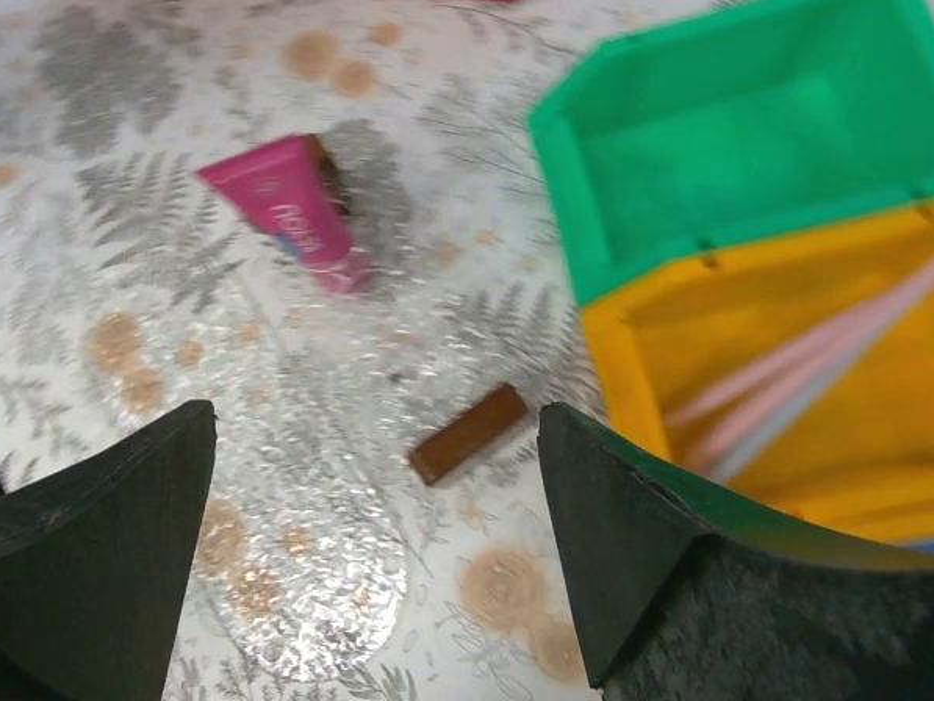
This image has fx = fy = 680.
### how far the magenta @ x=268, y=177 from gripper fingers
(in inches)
6.4 inches

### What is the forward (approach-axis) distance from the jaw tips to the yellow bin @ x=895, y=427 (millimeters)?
96 millimeters

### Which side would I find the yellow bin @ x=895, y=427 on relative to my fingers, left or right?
right

